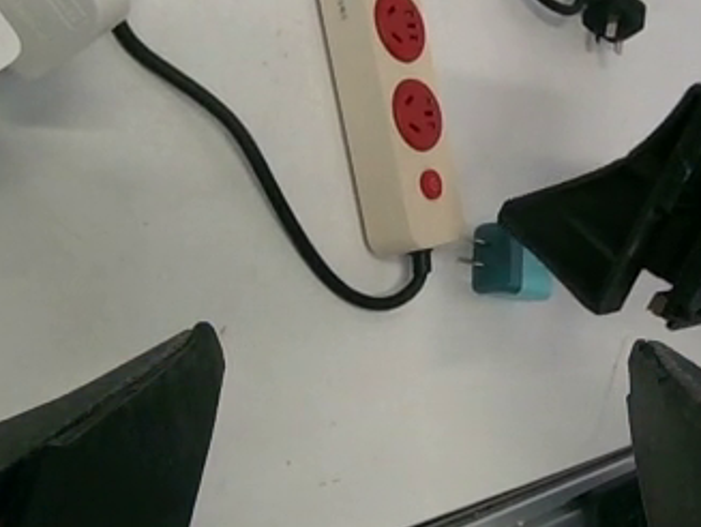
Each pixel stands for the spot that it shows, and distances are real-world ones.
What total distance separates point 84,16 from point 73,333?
0.13 m

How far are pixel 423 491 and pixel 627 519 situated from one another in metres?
0.17

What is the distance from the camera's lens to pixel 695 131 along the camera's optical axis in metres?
0.31

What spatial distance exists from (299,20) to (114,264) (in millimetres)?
153

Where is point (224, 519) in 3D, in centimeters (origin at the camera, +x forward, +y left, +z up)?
(36.5, 5.2, -10.8)

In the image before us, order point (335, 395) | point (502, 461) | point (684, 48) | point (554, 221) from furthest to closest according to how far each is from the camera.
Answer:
point (684, 48) → point (502, 461) → point (335, 395) → point (554, 221)

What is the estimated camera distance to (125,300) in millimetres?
346

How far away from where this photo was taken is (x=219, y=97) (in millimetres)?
382

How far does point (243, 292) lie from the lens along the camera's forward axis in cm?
38.0

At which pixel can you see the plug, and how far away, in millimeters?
(506,264), 465 millimeters

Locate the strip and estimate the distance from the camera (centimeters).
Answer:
(376,16), 40.3 centimeters

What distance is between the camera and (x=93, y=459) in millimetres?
104

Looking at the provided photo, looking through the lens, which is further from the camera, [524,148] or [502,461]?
[524,148]

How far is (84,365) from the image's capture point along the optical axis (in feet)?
1.09

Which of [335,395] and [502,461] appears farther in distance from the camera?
[502,461]

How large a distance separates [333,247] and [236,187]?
0.06 meters

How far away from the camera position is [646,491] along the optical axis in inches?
5.21

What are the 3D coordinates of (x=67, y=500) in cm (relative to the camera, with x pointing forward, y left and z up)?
(9.7, 3.1, -2.6)

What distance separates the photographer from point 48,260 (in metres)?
0.33
